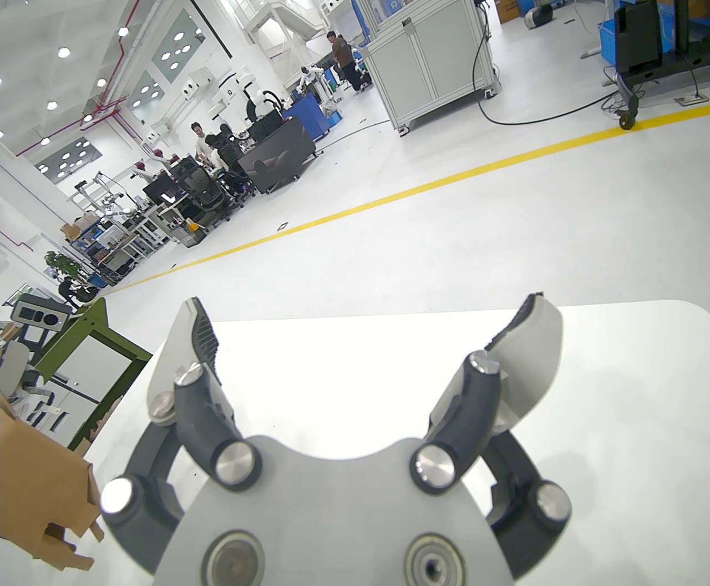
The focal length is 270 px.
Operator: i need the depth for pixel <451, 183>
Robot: 1677 mm or so.
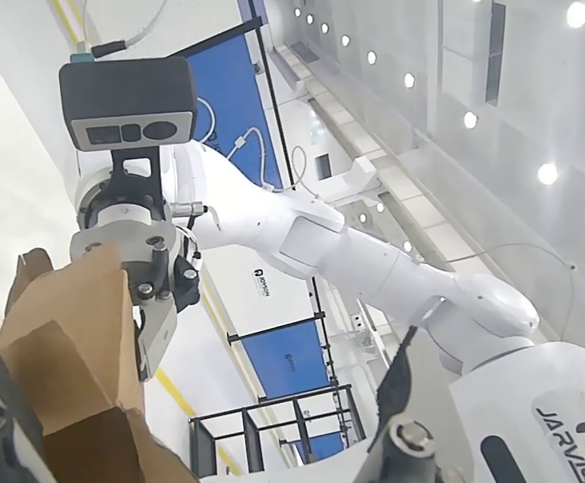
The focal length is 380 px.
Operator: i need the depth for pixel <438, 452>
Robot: 84 mm or so.
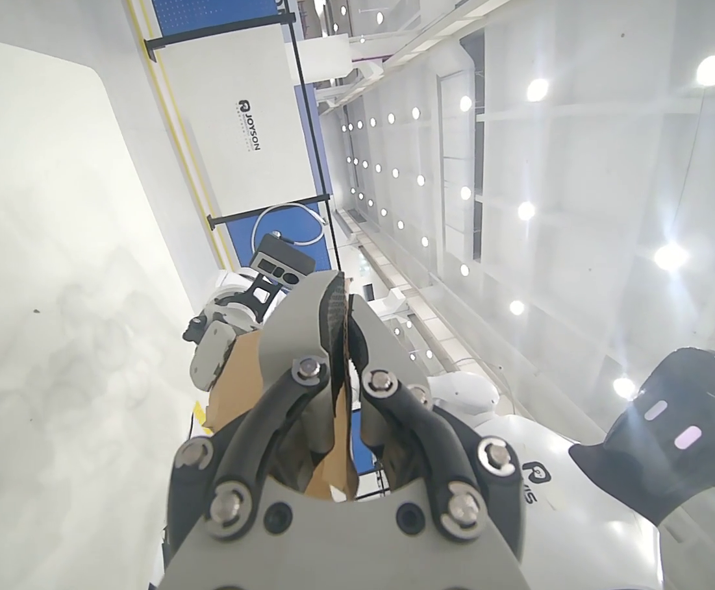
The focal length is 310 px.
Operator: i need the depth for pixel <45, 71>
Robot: 345 mm or so.
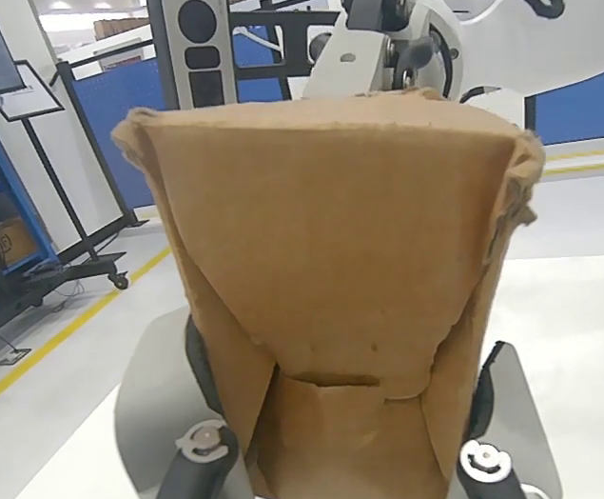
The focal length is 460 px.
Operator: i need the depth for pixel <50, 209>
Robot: 3145 mm or so.
